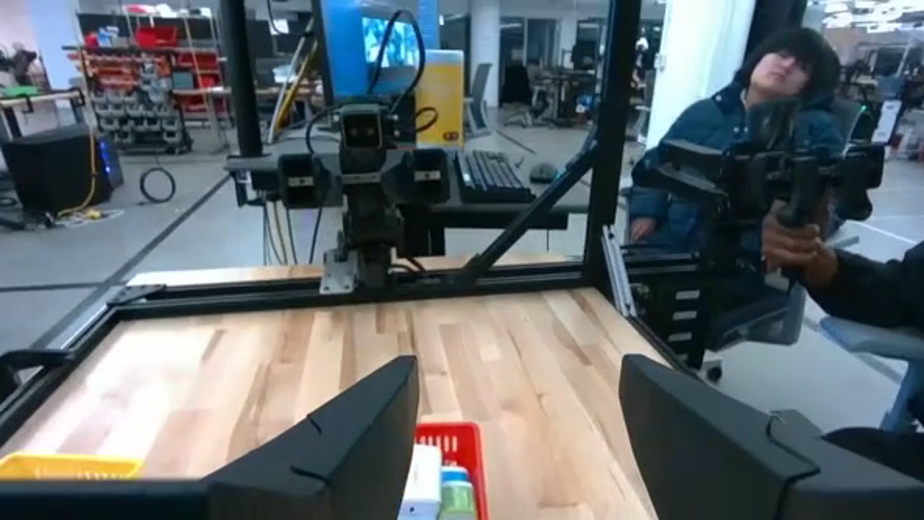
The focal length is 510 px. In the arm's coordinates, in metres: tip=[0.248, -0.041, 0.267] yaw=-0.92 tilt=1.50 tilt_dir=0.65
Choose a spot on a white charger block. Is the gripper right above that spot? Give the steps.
White charger block: pixel (421, 495)
Going straight down, the gripper lands: below the image
Gap right in the image: about -0.047 m
Gap up in the image: about 0.158 m
Image right, in the arm's axes = (cos(yaw), sin(yaw)) = (cos(-0.92), sin(-0.92)) = (0.606, -0.796)
Image up, in the arm's axes = (-sin(yaw), cos(yaw)) = (0.796, 0.606)
Move = gap right * image right + gap up * image up = -0.047 * (0.606, -0.796) + 0.158 * (0.796, 0.606) = (0.097, 0.133) m
New position = tip + move = (0.248, -0.041) + (0.097, 0.133) = (0.345, 0.092) m
Distance to move = sqrt(0.097^2 + 0.133^2) = 0.165 m
Lined up (within 0.02 m)? 0.165 >= 0.02, so no
